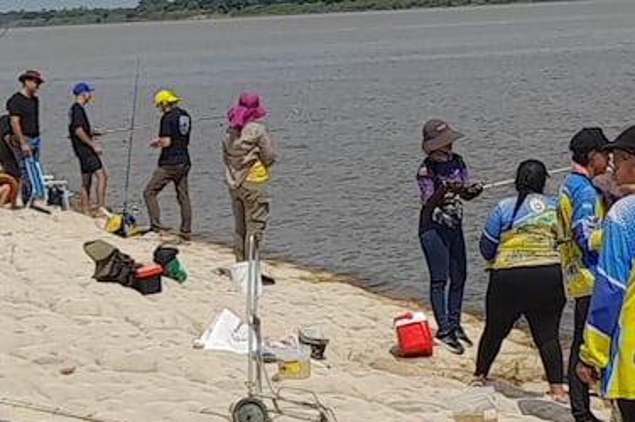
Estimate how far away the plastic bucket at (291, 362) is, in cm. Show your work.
Edge pixels: (276, 362), (311, 362)
Real size ≈ 24.4 cm
Apparent size = 311 - 276 = 35 px
Focal length ≈ 1610 px
Distance = focal length × real size / apparent size = 1610 × 24.4 / 35 = 1122.4 cm
